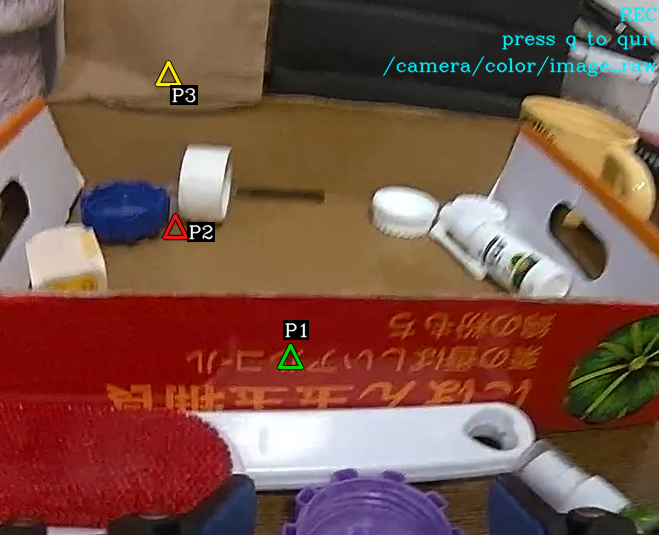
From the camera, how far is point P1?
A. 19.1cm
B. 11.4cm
A
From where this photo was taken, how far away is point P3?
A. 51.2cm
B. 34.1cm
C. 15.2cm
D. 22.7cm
A
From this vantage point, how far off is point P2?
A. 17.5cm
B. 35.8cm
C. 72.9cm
B
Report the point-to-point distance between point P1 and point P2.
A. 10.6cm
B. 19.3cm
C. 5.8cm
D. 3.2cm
B
